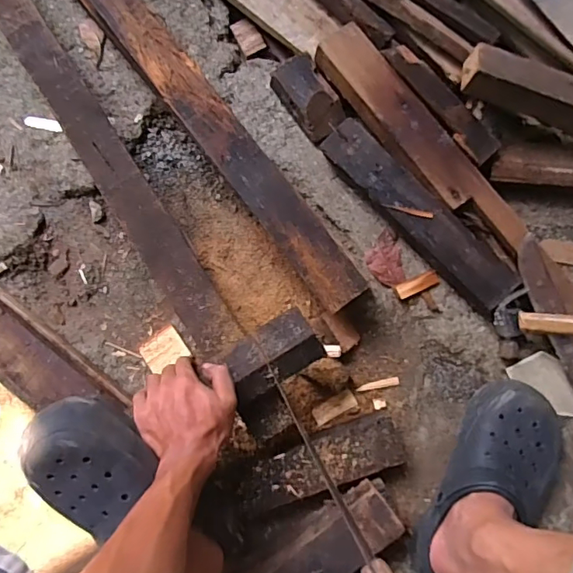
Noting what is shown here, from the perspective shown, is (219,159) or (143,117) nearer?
(219,159)

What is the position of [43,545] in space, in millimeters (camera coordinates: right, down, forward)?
(-344, 367, 702)

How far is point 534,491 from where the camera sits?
2.108ft

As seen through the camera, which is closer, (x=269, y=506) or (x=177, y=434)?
(x=177, y=434)

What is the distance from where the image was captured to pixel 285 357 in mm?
574

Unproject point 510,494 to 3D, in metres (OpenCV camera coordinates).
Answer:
(0.251, 0.235, 0.610)

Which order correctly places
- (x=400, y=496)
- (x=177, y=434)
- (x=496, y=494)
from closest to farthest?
1. (x=177, y=434)
2. (x=496, y=494)
3. (x=400, y=496)

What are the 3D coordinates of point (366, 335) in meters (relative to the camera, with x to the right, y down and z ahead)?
(0.109, 0.067, 0.724)

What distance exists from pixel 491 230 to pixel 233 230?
0.350m

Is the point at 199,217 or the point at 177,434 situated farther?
the point at 199,217

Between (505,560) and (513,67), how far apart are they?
55.1 centimetres

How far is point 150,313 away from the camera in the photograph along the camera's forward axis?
0.740 m

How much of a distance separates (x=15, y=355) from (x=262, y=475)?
13.75 inches

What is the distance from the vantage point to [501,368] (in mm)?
715

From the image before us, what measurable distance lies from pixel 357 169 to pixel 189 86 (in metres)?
0.248

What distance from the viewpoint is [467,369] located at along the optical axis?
0.733 meters

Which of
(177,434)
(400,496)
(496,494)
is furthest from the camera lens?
(400,496)

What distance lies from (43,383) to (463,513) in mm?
527

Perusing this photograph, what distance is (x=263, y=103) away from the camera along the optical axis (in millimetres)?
752

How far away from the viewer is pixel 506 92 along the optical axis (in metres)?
0.655

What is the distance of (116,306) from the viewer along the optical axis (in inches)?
29.20

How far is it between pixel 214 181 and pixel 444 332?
1.290ft

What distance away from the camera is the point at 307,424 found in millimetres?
704
